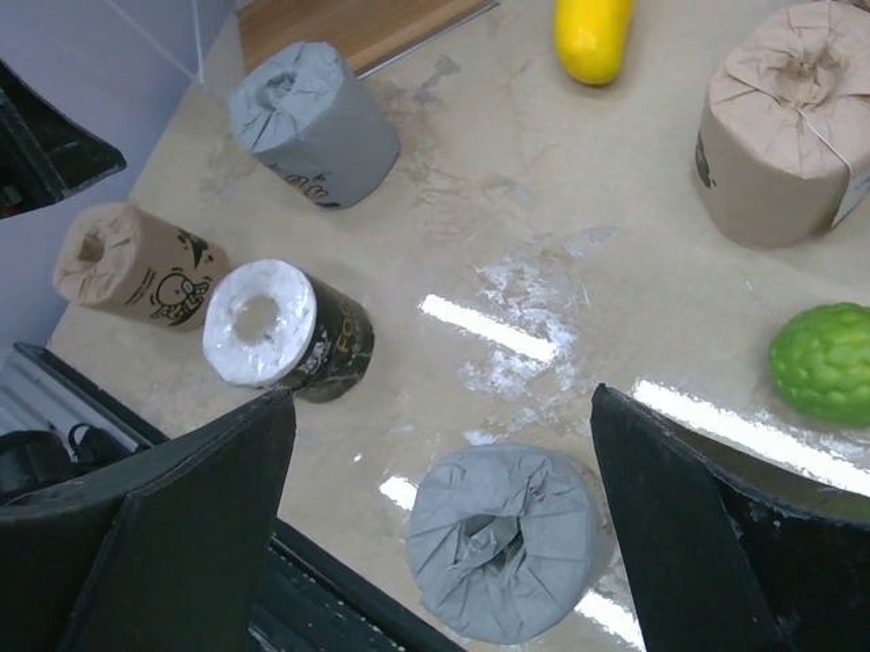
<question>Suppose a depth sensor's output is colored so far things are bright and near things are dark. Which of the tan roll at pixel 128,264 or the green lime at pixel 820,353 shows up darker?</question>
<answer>The green lime</answer>
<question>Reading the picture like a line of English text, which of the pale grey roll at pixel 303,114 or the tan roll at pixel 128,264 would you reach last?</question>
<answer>The pale grey roll</answer>
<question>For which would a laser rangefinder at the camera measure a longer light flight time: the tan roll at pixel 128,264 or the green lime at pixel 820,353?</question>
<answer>The tan roll</answer>
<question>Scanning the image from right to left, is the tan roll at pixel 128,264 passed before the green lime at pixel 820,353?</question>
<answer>No</answer>
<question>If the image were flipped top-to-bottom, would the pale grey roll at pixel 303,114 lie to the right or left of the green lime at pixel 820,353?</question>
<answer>Left</answer>
